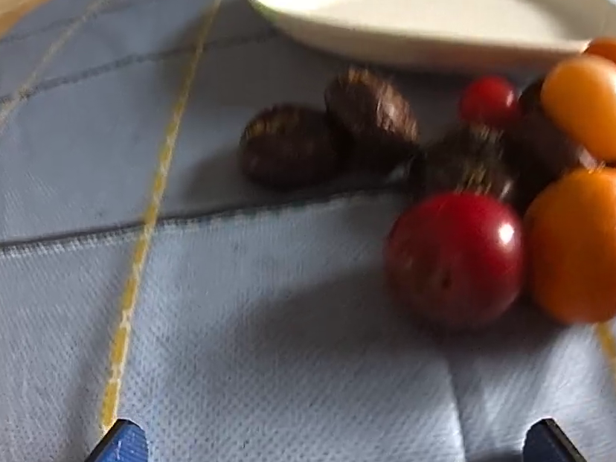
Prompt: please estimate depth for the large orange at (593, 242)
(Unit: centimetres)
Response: roughly 11 centimetres

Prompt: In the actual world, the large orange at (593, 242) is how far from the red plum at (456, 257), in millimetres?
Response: roughly 39 millimetres

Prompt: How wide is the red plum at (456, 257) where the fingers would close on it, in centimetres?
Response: roughly 4 centimetres

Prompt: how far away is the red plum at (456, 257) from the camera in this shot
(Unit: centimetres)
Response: roughly 12 centimetres

